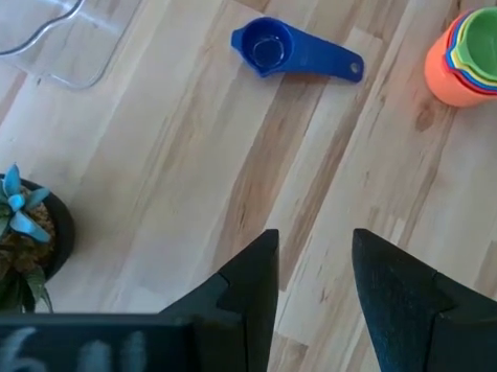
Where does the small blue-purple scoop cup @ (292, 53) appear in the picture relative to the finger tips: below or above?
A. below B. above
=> B. above
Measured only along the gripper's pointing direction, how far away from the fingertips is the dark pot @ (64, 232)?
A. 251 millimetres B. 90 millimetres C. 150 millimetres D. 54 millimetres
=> C. 150 millimetres
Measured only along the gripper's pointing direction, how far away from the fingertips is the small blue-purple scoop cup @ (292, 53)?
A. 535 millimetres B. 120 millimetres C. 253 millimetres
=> C. 253 millimetres
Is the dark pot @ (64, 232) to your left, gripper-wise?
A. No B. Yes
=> B. Yes
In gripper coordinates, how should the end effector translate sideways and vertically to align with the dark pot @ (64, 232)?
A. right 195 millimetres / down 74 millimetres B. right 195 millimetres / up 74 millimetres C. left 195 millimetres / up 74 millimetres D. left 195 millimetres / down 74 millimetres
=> D. left 195 millimetres / down 74 millimetres
